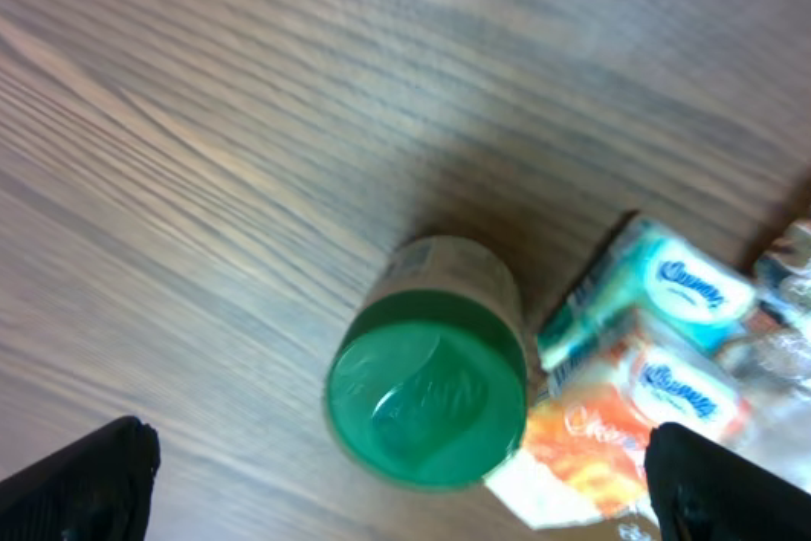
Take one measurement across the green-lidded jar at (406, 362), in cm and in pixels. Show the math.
Actual span ≈ 6.0 cm
Edge pixels: (333, 362), (524, 362)
Apparent span = 524 − 333 = 191 px
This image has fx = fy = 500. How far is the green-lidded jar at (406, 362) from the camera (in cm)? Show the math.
Depth = focal length × actual span ÷ apparent span = 500 × 6.0 ÷ 191 = 15.7 cm
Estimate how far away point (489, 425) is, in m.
0.15
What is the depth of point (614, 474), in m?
0.19
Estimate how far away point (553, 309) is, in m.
0.23
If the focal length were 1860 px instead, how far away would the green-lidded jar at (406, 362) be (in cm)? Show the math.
Depth = focal length × actual span ÷ apparent span = 1860 × 6.0 ÷ 191 = 58.4 cm
